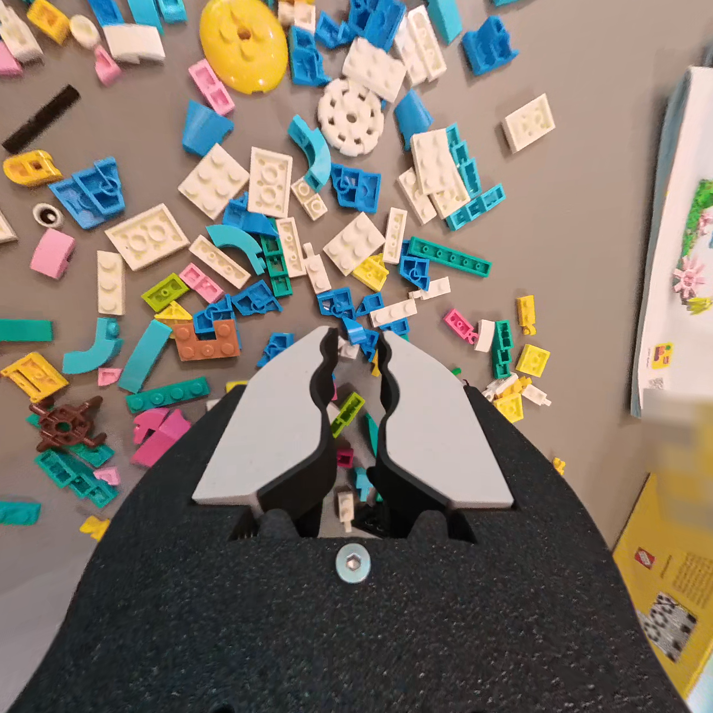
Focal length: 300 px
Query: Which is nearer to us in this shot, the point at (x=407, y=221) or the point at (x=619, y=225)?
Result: point at (x=407, y=221)
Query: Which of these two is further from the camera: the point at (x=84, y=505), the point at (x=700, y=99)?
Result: point at (x=700, y=99)
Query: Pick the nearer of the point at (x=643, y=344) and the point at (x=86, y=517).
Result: point at (x=86, y=517)
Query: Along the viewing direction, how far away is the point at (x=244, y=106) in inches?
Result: 4.7
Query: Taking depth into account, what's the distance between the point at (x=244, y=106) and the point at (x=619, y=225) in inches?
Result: 8.1
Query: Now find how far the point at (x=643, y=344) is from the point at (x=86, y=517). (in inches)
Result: 12.7
